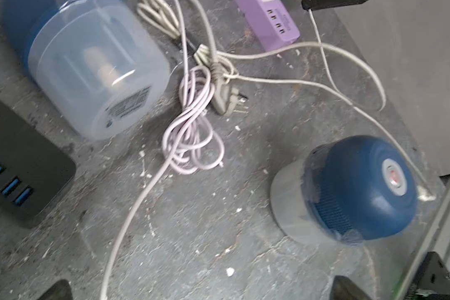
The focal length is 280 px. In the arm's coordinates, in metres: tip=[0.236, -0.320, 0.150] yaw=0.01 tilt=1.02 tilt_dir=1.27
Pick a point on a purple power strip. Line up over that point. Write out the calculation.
Purple power strip: pixel (265, 12)
Spot straight below the gripper: (117, 296)
Error right in the picture ≈ 0.147 m
Error up in the picture ≈ 0.321 m
Picture right, in the arm's axes = (cos(yaw), sin(yaw)) = (cos(0.01), sin(0.01)) = (1.000, 0.010)
Picture up, in the arm's axes = (-sin(yaw), cos(yaw)) = (-0.010, 1.000)
Move = error right · picture right + error up · picture up = 0.147 · (1.000, 0.010) + 0.321 · (-0.010, 1.000) = (0.144, 0.322) m
Target = tip + move = (0.236, -0.320) + (0.144, 0.322) = (0.380, 0.002) m
Length of the move = √(0.144² + 0.322²) = 0.353 m
Lined up to begin with (within 0.02 m)? 0.353 ≥ 0.02, so no
